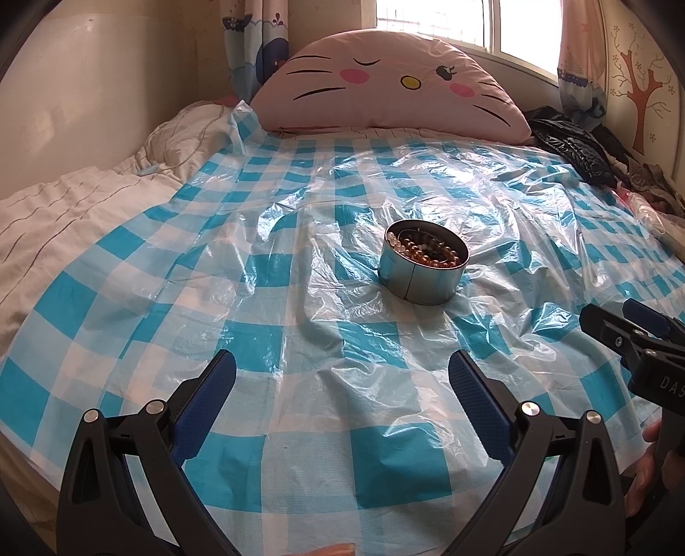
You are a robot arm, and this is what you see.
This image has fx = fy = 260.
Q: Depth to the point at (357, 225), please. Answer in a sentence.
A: The camera is 36.1 centimeters from the point at (357, 225).
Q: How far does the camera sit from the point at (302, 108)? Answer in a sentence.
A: The camera is 75.1 centimeters from the point at (302, 108).
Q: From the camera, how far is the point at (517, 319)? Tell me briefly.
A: Depth: 24.2 centimeters.
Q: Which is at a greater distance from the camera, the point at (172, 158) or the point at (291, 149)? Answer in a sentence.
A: The point at (291, 149) is further.
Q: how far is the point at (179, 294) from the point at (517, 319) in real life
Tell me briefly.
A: Somewhere around 36.0 centimeters.
